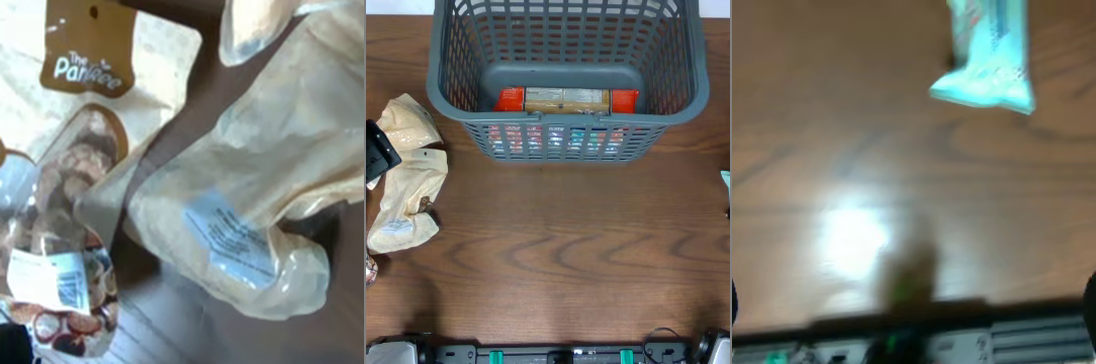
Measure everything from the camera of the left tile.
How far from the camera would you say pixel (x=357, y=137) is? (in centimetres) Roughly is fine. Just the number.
32

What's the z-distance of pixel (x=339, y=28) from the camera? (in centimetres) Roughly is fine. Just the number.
35

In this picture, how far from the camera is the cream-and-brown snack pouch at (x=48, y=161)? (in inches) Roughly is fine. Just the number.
14

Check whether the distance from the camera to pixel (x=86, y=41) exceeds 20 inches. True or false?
False

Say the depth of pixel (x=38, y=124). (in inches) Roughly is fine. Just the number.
15

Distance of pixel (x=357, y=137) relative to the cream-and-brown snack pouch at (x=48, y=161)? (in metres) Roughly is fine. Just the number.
0.19

